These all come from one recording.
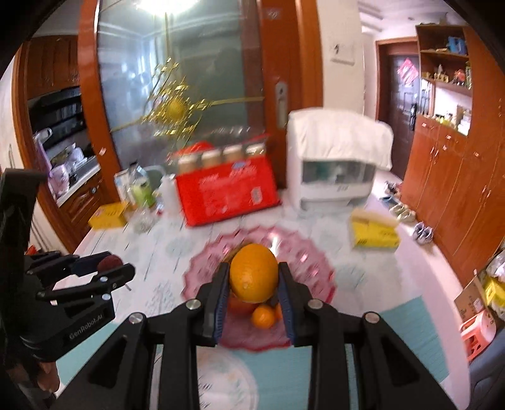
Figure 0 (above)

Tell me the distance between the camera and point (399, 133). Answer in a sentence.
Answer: The estimated depth of point (399, 133) from the camera is 81.6 inches.
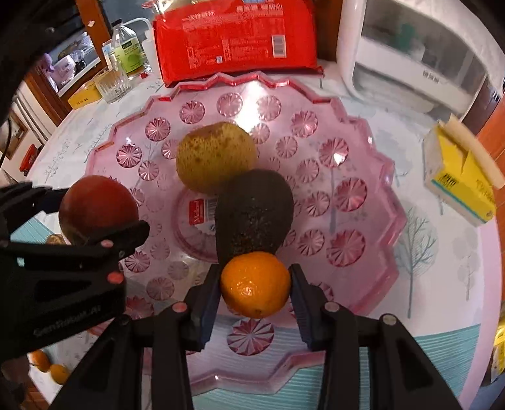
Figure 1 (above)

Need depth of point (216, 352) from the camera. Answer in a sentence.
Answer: Relative to the camera, point (216, 352) sits at a depth of 3.5 inches.
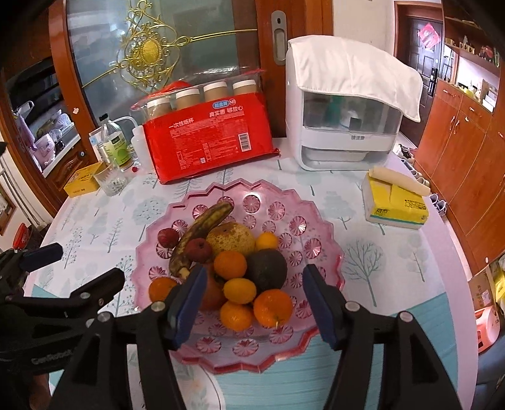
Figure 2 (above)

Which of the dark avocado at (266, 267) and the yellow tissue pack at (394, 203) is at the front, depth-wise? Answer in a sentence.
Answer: In the depth comparison of the dark avocado at (266, 267) and the yellow tissue pack at (394, 203), the closer one is the dark avocado.
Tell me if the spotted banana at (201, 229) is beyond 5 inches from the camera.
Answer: yes
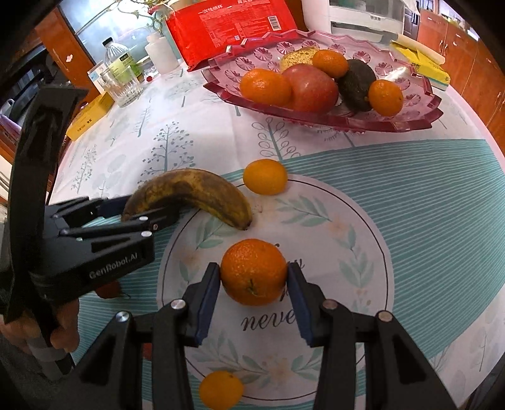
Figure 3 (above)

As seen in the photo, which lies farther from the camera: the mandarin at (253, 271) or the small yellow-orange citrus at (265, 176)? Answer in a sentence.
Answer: For the mandarin at (253, 271) versus the small yellow-orange citrus at (265, 176), the deeper object is the small yellow-orange citrus.
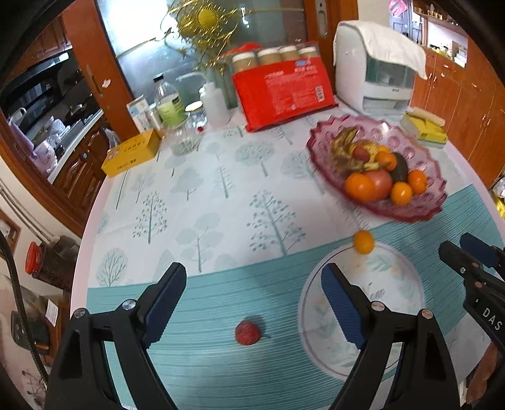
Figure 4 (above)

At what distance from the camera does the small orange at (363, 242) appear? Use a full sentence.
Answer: The camera's distance to the small orange at (363, 242) comes out to 9.1 inches.
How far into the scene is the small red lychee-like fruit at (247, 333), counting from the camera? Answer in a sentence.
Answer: The z-distance from the camera to the small red lychee-like fruit at (247, 333) is 7.5 inches.
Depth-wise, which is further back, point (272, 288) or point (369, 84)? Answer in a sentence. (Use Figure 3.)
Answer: Out of point (272, 288) and point (369, 84), the one further from the camera is point (369, 84).
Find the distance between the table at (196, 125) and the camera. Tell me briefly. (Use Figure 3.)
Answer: The table at (196, 125) is at a depth of 9.0 inches.
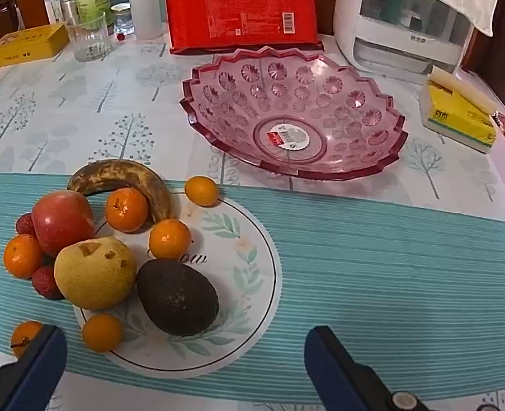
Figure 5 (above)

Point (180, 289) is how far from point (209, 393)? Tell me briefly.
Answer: The distance of point (209, 393) from point (180, 289) is about 3.6 inches.
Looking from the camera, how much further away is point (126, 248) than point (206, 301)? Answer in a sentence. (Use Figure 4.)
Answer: Along the optical axis, point (126, 248) is offset behind point (206, 301) by 2.8 inches.
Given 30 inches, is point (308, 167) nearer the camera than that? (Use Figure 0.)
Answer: yes
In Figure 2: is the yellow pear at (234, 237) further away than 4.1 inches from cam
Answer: yes
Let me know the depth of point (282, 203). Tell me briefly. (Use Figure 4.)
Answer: Point (282, 203) lies at roughly 12.7 inches from the camera.
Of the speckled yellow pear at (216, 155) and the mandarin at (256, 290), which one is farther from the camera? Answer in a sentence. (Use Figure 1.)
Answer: Of the mandarin at (256, 290) and the speckled yellow pear at (216, 155), the more remote from the camera is the speckled yellow pear.
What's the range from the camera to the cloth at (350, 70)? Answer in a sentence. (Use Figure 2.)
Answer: The picture puts the cloth at (350, 70) at a depth of 9.8 inches.
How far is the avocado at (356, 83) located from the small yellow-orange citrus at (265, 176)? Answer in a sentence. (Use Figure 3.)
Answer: As the crow flies, the avocado at (356, 83) to the small yellow-orange citrus at (265, 176) is 6.1 inches.
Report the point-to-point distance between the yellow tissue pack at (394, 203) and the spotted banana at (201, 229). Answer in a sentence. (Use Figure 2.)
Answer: The yellow tissue pack at (394, 203) and the spotted banana at (201, 229) are 13.0 inches apart.
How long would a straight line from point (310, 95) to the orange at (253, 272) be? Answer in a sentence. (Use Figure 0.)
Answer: The straight-line distance between point (310, 95) and the orange at (253, 272) is 23.7 inches.
